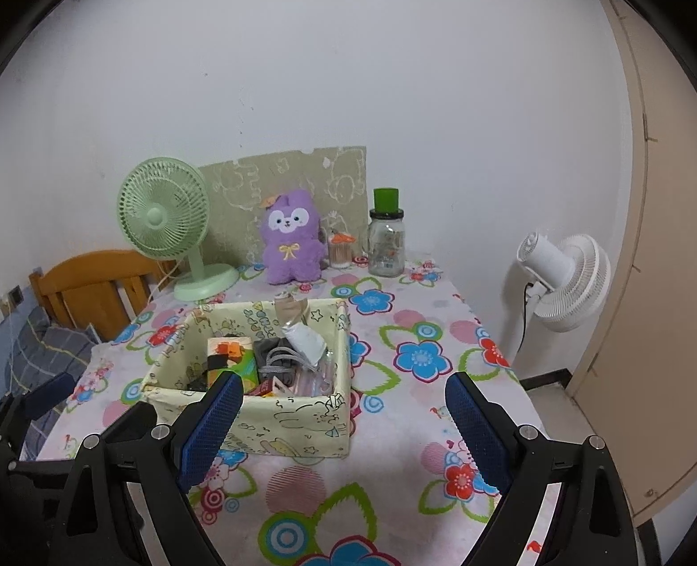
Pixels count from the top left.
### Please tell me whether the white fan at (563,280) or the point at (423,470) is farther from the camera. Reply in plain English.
It would be the white fan at (563,280).

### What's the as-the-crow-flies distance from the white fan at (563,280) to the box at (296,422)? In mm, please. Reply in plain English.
718mm or so.

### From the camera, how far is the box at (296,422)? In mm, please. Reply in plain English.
Looks like 200mm.

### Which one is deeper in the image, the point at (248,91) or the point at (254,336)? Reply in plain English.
Farther: the point at (248,91)

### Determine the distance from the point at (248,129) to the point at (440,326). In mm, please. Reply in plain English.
I get 615mm.

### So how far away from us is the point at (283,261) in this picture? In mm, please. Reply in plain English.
I'd estimate 573mm.

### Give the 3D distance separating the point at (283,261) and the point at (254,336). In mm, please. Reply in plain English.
Looks like 264mm.

